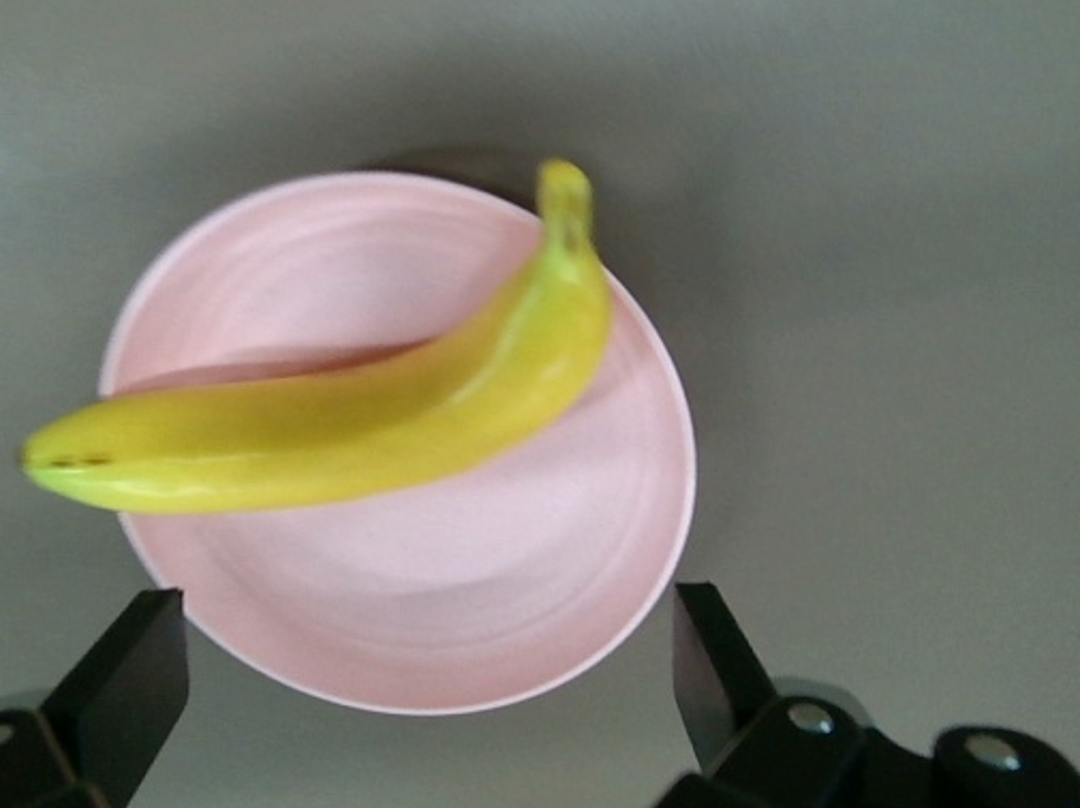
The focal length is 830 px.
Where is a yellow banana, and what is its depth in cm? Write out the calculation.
Location: (349, 415)
Edges: (137, 512), (602, 266)
Apparent size = sqrt((602 - 137)^2 + (512 - 266)^2) = 526 px
Actual size ≈ 16.5 cm
Distance = focal length * actual size / apparent size = 830 * 16.5 / 526 = 26.0 cm
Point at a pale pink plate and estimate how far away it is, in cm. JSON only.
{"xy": [437, 603], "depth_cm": 31.2}
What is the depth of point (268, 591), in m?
0.313
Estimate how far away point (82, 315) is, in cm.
30.4
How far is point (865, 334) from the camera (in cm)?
27.2
